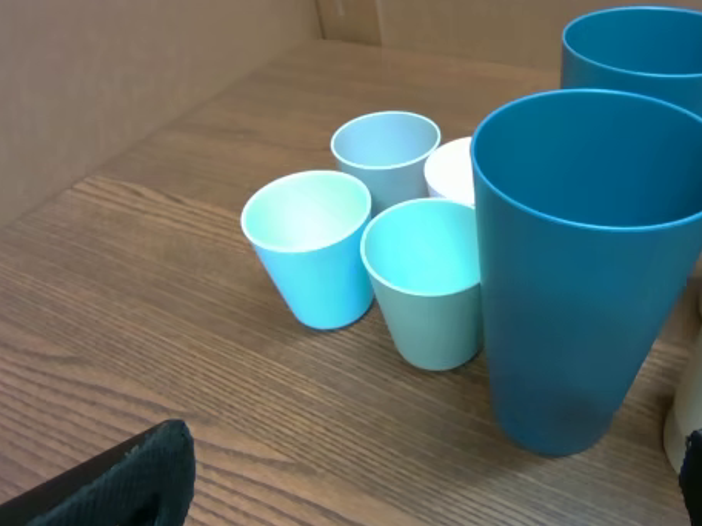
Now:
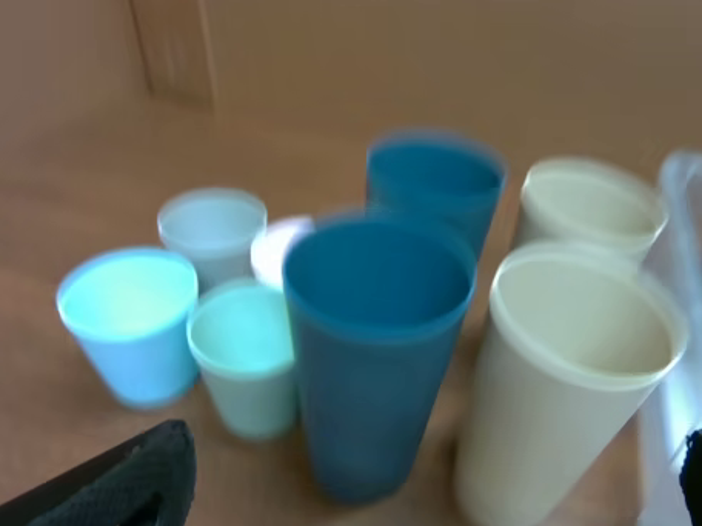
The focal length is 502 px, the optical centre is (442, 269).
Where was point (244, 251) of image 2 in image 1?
[417, 170]
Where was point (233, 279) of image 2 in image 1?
[405, 197]
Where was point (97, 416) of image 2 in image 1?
[281, 335]
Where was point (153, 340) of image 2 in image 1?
[327, 255]
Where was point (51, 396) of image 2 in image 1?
[242, 313]
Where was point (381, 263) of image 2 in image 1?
[586, 154]
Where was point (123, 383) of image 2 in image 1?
[302, 302]
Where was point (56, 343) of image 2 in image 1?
[245, 265]
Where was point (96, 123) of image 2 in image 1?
[277, 67]
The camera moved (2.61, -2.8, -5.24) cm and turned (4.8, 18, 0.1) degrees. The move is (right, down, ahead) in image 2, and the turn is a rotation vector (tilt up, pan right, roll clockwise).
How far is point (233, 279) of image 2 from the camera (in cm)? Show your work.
Same point in image 1: (405, 197)
Lens distortion: small
Corrected for the turn = (405, 197) rotated by (-4.8, -18, -0.1) degrees = (238, 236)
Disparity in y = 236 - 279 = -43 px
Pixels from centre = 236 - 269 = -33 px
Depth = (focal length * move down - pixels from centre * move ahead) / disparity = (502 * (-2.8) - (-33) * (-5.24)) / (-43) = (-1405.6 - 172.92) / (-43) = -1578.52 / (-43) = 36.7 cm
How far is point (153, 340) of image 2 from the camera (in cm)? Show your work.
Same point in image 1: (327, 255)
Lens distortion: small
Corrected for the turn = (327, 255) rotated by (-4.8, -18, -0.1) degrees = (141, 299)
Disparity in y = 299 - 340 = -41 px
Pixels from centre = 299 - 269 = 30 px
Depth = (focal length * move down - pixels from centre * move ahead) / disparity = (502 * (-2.8) - 30 * (-5.24)) / (-41) = (-1405.6 - (-157.2)) / (-41) = -1248.4 / (-41) = 30.4 cm
